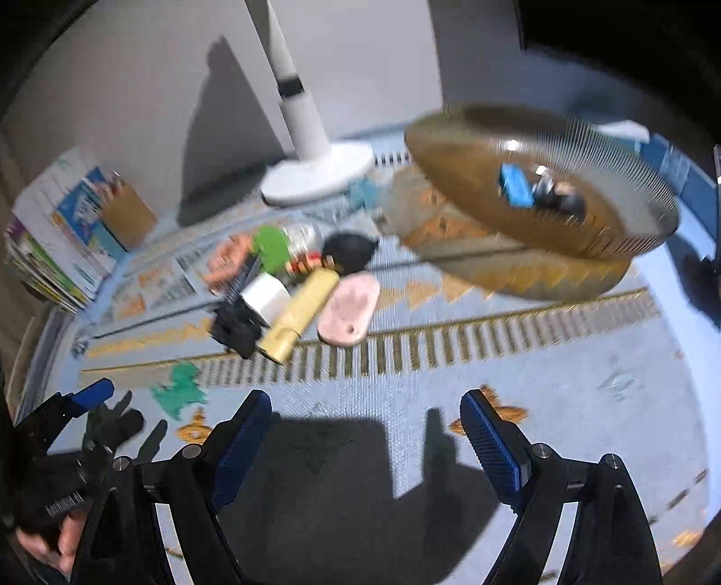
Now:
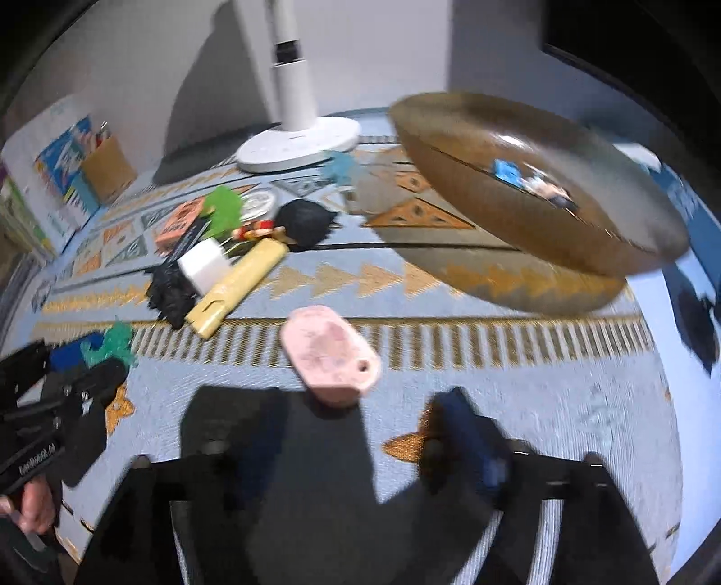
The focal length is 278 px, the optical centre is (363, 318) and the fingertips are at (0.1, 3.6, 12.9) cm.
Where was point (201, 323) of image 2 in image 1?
[275, 349]
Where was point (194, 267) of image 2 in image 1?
[261, 301]
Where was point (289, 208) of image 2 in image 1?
[332, 239]
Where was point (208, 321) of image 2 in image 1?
[282, 347]
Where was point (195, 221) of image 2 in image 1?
[245, 259]
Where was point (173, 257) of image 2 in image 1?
[233, 294]
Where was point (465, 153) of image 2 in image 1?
[474, 165]
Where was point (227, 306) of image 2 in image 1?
[296, 331]
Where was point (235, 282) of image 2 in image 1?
[299, 310]
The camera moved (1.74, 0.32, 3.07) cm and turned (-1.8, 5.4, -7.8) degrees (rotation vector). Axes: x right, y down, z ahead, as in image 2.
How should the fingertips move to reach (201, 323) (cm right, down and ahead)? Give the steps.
Same point in image 1: (275, 349)
Lens distortion: too large to triangulate
Depth ~ 14.3 cm
Right of the camera ~ -9.5 cm
Down from the camera ~ 0.3 cm
From the fingertips = (right, down, depth) - fingertips = (-9.5, 0.3, 14.3) - (0.1, 3.6, 12.9) = (-9.6, -3.3, 1.4) cm
Between the fingers? no
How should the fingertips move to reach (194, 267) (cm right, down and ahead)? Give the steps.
Same point in image 1: (261, 301)
Lens distortion: too large to triangulate
Depth ~ 14.9 cm
Right of the camera ~ -10.6 cm
Down from the camera ~ -3.2 cm
From the fingertips = (right, down, depth) - fingertips = (-10.6, -3.2, 14.9) - (0.1, 3.6, 12.9) = (-10.7, -6.8, 2.0) cm
Between the fingers? no
